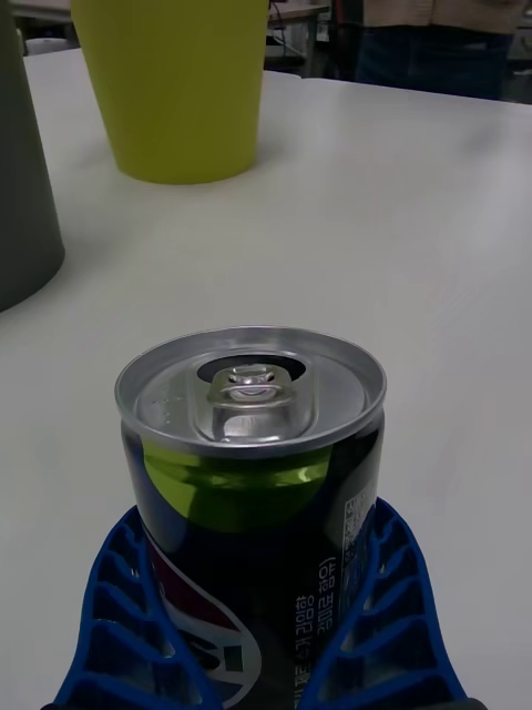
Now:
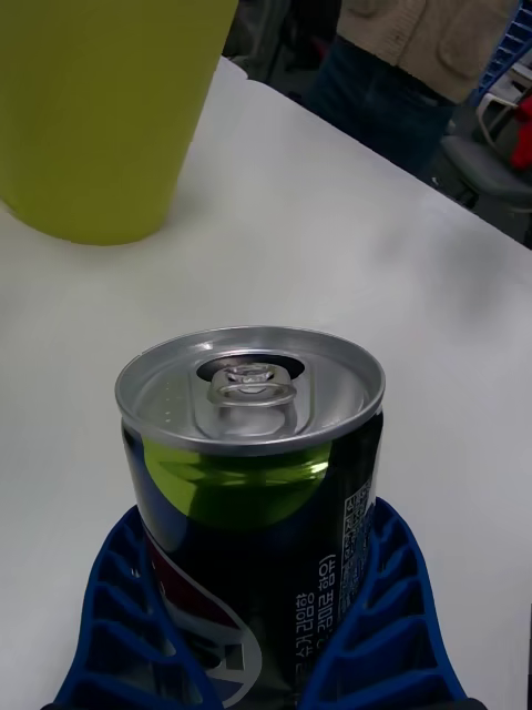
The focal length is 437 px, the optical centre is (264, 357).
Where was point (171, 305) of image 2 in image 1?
[272, 207]
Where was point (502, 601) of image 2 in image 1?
out of view
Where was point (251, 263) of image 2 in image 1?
[337, 174]
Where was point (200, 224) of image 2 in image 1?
[284, 160]
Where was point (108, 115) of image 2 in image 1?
[190, 43]
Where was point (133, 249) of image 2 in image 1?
[231, 181]
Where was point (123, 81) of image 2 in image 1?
[197, 4]
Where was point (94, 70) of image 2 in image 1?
[174, 0]
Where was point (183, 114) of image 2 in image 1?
[249, 33]
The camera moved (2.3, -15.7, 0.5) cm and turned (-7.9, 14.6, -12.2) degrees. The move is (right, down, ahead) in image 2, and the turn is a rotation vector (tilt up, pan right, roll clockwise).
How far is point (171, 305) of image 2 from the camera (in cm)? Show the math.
Same point in image 1: (272, 207)
Lens distortion: small
With the camera's turn undone = (272, 207) rotated by (7.9, -14.6, 12.2) degrees = (198, 126)
Disparity in y = 126 - 305 = -179 px
Pixels from centre = 126 - 357 = -231 px
Depth = (focal length · move down - pixels from centre · move ahead) / disparity = (437 · (-15.7) - (-231) · 0.5) / (-179) = (-6860.9 - (-115.5)) / (-179) = -6745.4 / (-179) = 37.7 cm
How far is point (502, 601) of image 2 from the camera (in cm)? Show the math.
Same point in image 1: out of view, so can't triangulate
Depth ≈ 31.2 cm
